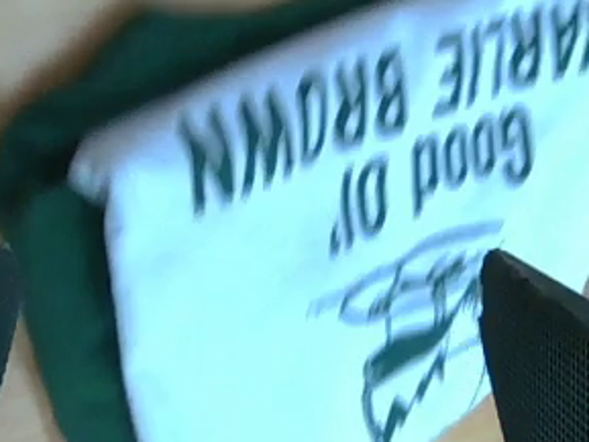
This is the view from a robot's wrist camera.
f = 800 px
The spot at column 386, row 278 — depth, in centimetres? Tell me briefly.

It's about 30.6 cm away.

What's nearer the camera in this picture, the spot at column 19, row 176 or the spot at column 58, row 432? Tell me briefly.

The spot at column 19, row 176 is closer.

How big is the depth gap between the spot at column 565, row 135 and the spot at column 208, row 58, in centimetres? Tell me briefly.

I'd say 9.0 cm.

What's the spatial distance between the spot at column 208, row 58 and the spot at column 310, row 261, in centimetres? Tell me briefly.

~8.0 cm

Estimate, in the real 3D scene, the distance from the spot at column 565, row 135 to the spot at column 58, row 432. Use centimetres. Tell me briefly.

Around 23.3 cm.

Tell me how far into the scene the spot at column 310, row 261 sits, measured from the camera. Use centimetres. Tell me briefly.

Depth: 28.0 cm.

